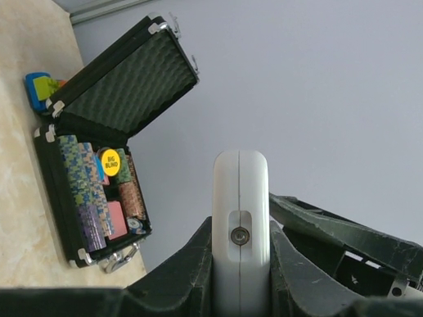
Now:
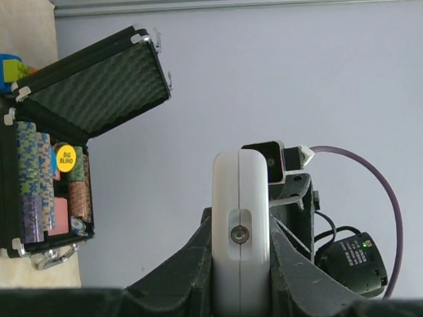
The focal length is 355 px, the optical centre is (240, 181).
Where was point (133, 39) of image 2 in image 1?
[151, 30]
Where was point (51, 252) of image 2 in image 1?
[115, 255]
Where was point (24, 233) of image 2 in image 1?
[87, 243]
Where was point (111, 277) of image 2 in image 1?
hidden
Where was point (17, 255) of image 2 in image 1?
[85, 264]
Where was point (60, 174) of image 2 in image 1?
[109, 179]
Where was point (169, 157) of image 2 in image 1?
[209, 142]
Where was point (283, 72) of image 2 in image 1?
[310, 29]
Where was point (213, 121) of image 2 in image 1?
[246, 96]
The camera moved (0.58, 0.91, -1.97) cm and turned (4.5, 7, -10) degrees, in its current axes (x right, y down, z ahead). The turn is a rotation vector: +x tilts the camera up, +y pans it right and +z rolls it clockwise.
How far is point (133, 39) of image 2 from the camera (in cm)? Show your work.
In image 1: (151, 30)
Lens distortion: small
Without the rotation = (151, 30) rotated by (-4.5, -7, 10) degrees = (133, 41)
Disparity in y = 41 - 39 = 2 px, too small to triangulate
Depth by eye: about 50.0 cm
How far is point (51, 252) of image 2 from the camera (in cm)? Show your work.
In image 1: (115, 255)
Lens distortion: small
Without the rotation = (115, 255) rotated by (-4.5, -7, 10) degrees = (47, 261)
Disparity in y = 261 - 252 = 9 px, too small to triangulate
Depth by eye: about 56.0 cm
